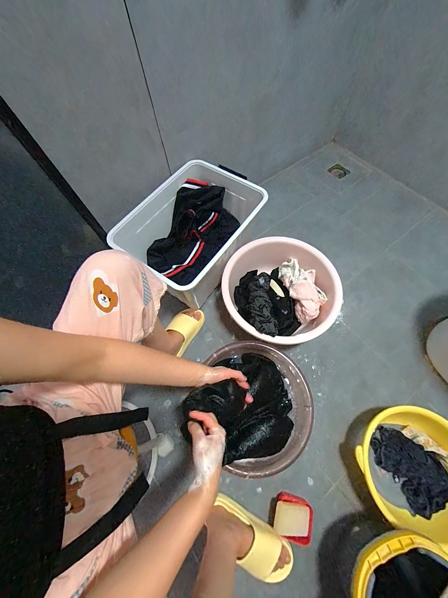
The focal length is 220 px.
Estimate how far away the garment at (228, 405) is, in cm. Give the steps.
Edge pixels: (181, 409), (292, 409)
True size ~ 31.7 cm
Apparent size = 292 - 181 = 111 px
Distance from the camera = focal length * true size / apparent size = 220 * 31.7 / 111 = 62.8 cm
